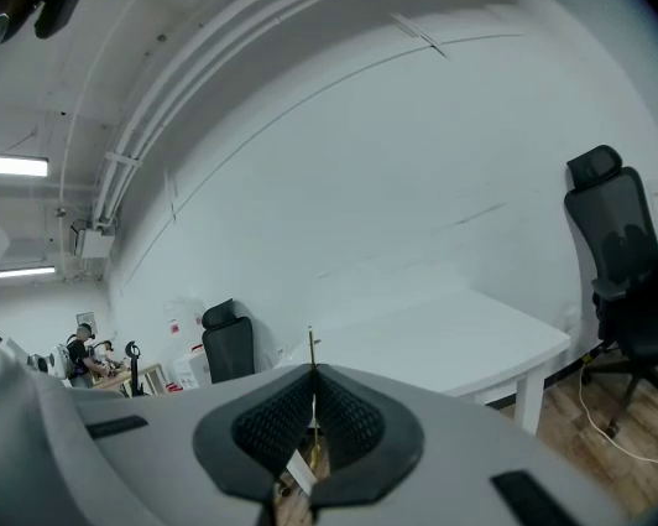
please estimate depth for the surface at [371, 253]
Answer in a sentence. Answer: The z-distance from the camera to the surface at [371, 253] is 90.8 centimetres.
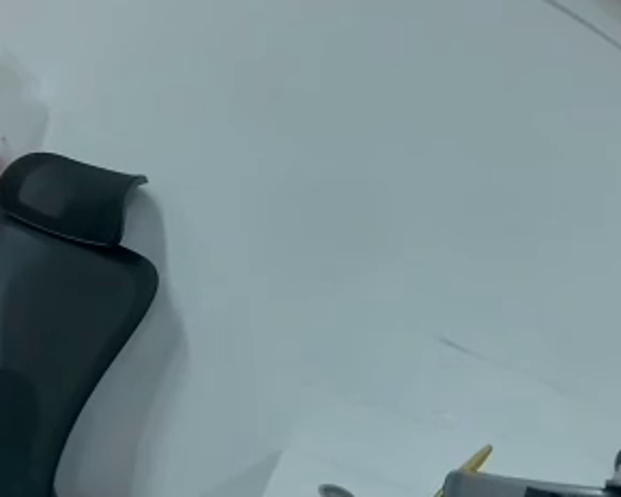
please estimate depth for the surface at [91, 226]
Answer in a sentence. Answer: The z-distance from the camera to the surface at [91, 226] is 60.1 centimetres.
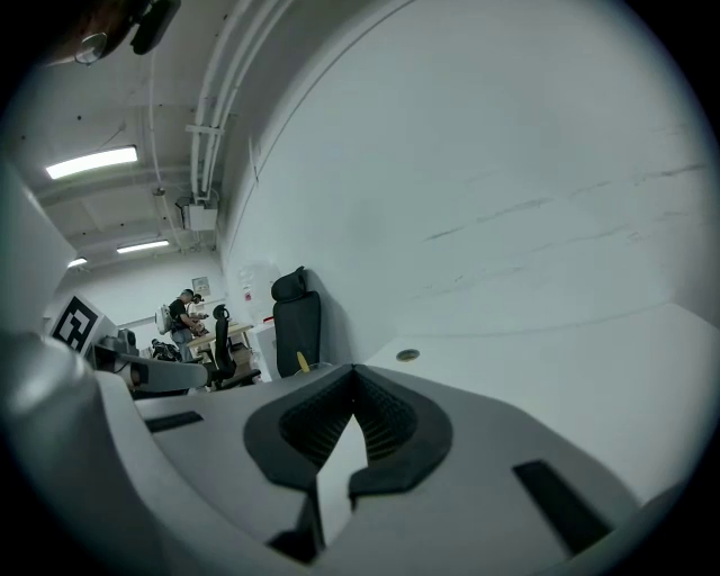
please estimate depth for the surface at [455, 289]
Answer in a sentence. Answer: The z-distance from the camera to the surface at [455, 289] is 44.3 centimetres.
